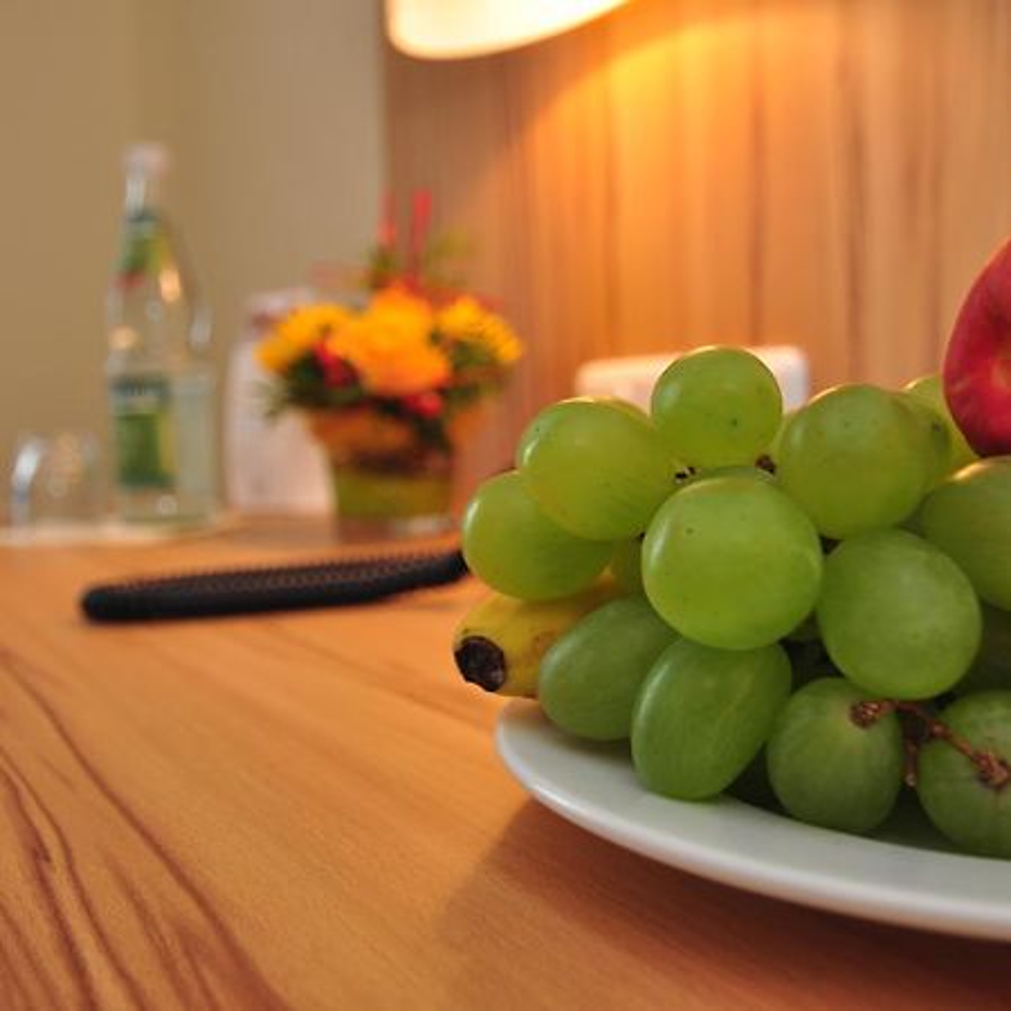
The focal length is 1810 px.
**Question:** How wide does the green grape at (731, 562) measure (cm)?
**Answer:** about 2.3 centimetres

**Question:** What's the distance between the yellow banana at (517, 636) and the green grape at (731, 562) (cm)?
**Answer:** about 3.9 centimetres

